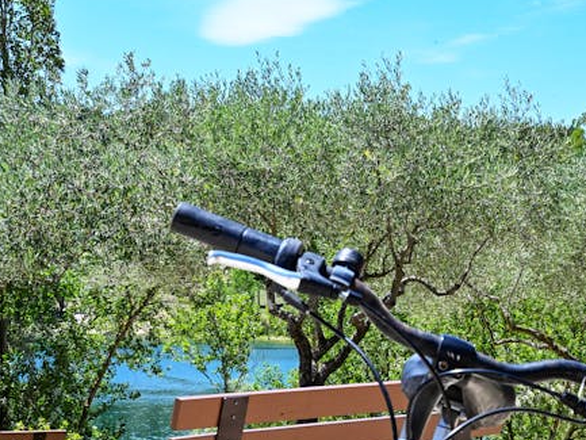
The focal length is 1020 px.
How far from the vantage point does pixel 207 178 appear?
51.7 ft

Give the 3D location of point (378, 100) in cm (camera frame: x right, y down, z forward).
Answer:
(133, -187, 1601)

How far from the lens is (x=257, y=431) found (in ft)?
18.3

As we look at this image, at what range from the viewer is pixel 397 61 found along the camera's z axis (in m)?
16.3

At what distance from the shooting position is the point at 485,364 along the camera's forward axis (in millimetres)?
1832

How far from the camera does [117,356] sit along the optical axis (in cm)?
1856

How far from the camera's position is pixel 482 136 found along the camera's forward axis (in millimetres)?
18285

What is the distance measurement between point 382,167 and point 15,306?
7.51 meters

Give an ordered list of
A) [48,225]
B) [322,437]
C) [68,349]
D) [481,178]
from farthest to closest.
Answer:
[68,349] → [481,178] → [48,225] → [322,437]

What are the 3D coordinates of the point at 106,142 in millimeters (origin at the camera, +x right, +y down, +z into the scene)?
(-2986, -1233, 16238)

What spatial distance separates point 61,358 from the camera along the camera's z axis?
18.2 metres

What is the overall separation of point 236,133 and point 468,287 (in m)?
4.90

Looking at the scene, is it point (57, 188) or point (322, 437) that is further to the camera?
point (57, 188)

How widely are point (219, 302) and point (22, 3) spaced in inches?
564

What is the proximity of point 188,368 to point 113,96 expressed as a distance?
69.0ft

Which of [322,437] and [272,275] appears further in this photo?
[322,437]

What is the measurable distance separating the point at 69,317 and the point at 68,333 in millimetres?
340

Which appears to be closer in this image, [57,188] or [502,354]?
[57,188]

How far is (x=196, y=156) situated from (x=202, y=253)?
5.51 feet

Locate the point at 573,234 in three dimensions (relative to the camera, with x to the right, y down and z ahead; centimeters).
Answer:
(476, 25, 1747)

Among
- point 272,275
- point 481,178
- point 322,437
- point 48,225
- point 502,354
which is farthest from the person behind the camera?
point 502,354

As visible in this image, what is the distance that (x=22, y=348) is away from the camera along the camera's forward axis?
18.6 meters

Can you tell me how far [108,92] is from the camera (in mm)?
17402
